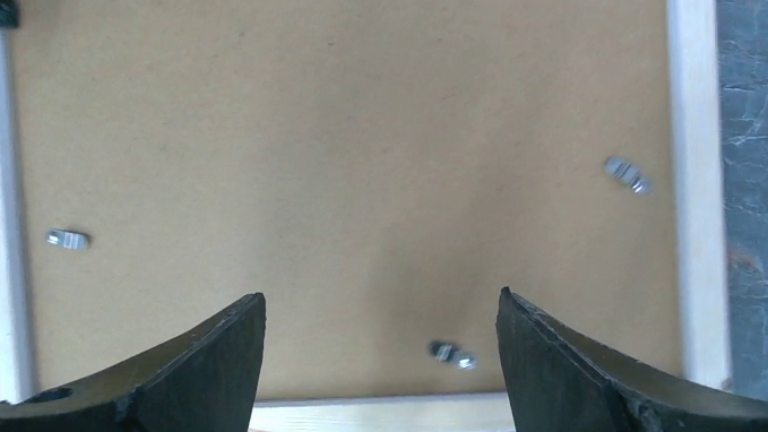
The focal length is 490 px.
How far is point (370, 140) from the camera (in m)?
0.232
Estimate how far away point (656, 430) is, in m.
0.062
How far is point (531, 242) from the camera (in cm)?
22.9
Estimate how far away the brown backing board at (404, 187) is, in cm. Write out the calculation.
Actual span ≈ 31.5 cm
Endpoints: (23, 187), (671, 187)
Span in the image = 671 - 23 = 648 px
Distance = focal length * actual span / span in the image = 490 * 31.5 / 648 = 23.8 cm
